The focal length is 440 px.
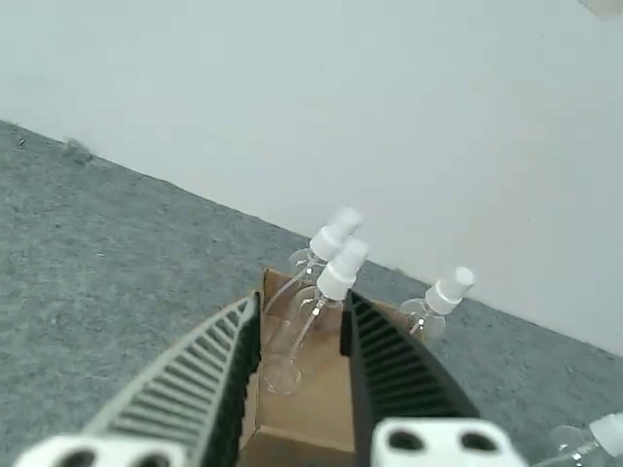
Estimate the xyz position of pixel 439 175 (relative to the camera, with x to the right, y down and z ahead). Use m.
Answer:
(0.184, -0.077, 0.605)

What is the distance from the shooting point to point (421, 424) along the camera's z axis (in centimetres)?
7.7

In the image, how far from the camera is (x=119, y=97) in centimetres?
55.1

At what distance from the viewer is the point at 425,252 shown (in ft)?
2.242

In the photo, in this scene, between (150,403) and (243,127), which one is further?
(243,127)

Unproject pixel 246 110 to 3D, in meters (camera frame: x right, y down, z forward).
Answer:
(-0.074, -0.155, 0.564)

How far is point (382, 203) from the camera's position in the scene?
0.634m

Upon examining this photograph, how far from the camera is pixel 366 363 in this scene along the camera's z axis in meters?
0.095

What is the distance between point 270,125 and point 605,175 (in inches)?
17.31

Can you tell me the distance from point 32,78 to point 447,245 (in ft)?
1.951

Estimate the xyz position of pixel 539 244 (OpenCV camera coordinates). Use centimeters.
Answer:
(34.6, 1.8, 65.4)

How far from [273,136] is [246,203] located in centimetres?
11.2

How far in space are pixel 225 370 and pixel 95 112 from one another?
56.0 cm

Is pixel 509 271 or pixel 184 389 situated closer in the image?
pixel 184 389

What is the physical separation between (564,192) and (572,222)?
5.6 cm

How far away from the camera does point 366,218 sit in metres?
0.656

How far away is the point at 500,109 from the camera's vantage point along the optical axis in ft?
1.767

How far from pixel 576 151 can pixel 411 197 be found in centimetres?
21.1

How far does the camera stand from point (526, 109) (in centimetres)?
53.6

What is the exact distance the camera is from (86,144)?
582 mm
